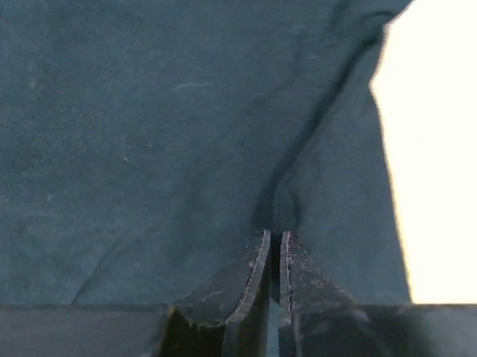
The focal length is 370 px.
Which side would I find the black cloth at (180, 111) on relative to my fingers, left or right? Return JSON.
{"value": "left"}
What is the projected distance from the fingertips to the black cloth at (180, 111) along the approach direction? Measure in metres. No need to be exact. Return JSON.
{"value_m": 0.04}
